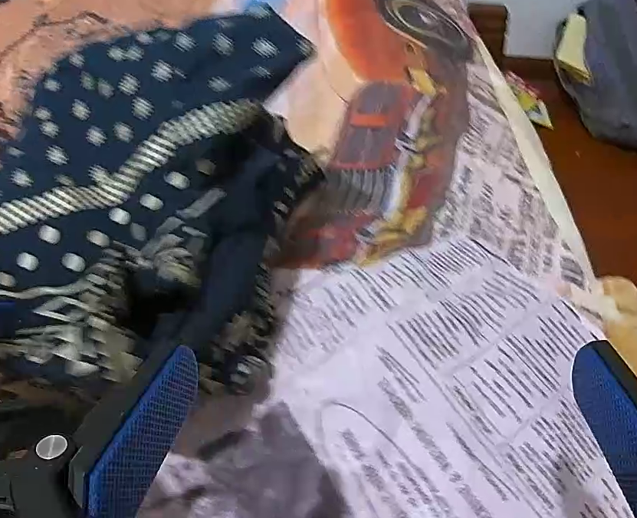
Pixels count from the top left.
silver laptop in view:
no
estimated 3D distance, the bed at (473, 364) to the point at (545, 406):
4.3cm
